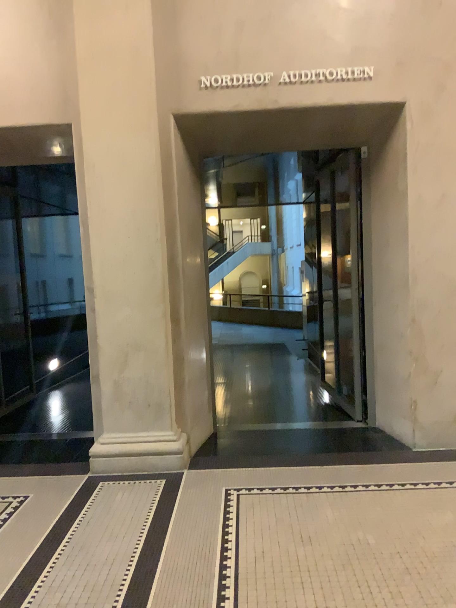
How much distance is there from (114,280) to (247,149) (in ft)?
5.64

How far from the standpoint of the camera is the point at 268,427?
185 inches

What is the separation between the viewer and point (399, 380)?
13.8 feet

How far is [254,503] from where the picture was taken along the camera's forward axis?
10.4 feet

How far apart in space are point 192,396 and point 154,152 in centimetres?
200

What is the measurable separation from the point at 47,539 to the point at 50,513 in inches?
13.1

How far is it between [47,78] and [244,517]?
11.4ft

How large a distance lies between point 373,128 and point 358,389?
2335 mm

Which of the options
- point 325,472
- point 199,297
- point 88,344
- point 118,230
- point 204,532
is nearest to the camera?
point 204,532

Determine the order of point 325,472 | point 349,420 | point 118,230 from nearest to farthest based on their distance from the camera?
point 325,472 → point 118,230 → point 349,420

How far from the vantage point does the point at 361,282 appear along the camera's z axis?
461 centimetres

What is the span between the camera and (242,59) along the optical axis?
383cm

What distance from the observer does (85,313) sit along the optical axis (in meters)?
3.99

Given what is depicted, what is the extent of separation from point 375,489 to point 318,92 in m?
2.86

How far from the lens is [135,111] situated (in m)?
3.71

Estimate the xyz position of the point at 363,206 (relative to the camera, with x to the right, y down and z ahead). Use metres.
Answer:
(1.21, -0.80, 4.47)

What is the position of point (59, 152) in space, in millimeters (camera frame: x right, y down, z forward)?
(-1421, -1232, 4273)

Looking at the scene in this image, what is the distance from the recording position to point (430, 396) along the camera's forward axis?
3898 mm

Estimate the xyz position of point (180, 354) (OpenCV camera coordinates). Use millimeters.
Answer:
(-373, 454, 4047)

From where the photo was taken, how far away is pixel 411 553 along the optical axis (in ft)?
8.44

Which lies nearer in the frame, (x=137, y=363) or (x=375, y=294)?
(x=137, y=363)

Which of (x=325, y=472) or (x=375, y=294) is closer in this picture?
(x=325, y=472)

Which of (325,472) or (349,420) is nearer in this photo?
(325,472)
